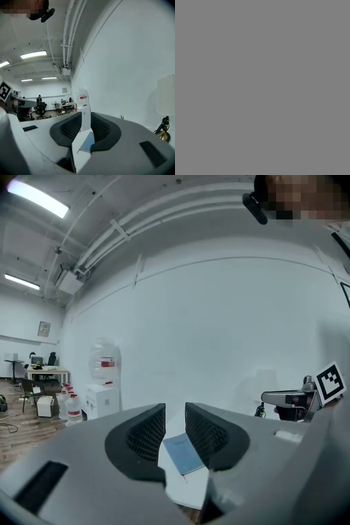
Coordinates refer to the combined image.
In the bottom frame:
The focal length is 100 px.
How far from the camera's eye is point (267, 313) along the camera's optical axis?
1.945 feet

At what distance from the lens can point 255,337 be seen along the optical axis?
2.042 ft

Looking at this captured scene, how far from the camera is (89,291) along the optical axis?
200.3 cm

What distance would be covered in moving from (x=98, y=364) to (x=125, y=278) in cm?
133.4

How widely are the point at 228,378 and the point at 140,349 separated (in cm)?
82.2

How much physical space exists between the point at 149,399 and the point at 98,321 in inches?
60.50

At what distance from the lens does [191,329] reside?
820 millimetres

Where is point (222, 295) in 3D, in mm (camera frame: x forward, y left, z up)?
(751, -385, 457)

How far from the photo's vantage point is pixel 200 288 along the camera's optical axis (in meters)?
0.831

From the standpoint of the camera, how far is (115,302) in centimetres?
132.8

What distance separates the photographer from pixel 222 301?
2.450 ft

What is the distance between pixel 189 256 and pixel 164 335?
95.7 centimetres

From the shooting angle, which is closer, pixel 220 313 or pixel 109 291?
pixel 220 313

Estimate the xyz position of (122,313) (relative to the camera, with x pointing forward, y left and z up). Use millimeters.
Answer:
(1211, 673, 471)

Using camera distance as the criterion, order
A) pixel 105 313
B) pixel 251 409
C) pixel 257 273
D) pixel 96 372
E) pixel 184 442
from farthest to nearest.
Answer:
pixel 105 313
pixel 96 372
pixel 257 273
pixel 251 409
pixel 184 442

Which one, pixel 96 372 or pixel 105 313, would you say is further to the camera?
pixel 105 313

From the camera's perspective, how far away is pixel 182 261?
3.110 feet

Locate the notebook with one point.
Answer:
(183, 454)
